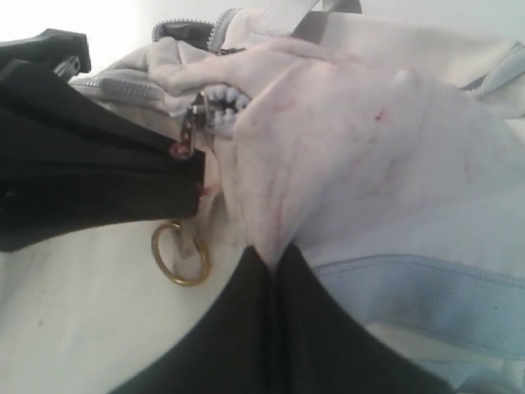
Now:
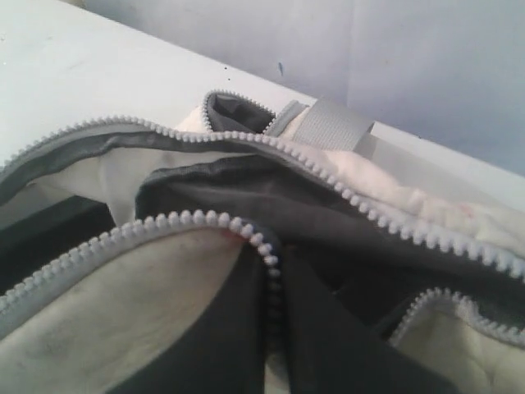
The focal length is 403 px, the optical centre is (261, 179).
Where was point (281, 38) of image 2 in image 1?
out of view
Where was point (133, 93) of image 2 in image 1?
out of view
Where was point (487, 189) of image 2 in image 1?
out of view
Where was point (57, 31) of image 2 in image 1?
out of view
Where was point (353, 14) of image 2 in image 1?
out of view
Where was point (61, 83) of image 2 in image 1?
out of view
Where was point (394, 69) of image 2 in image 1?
out of view
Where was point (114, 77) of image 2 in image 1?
out of view
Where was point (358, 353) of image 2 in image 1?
on the gripper
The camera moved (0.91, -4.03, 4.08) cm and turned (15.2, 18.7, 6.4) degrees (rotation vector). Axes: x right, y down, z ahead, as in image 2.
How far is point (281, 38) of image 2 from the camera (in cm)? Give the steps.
In image 1: out of view, so can't triangulate
Estimated depth ≈ 36.2 cm
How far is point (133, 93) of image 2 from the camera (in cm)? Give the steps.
In image 1: out of view, so can't triangulate
Estimated depth ≈ 37.3 cm
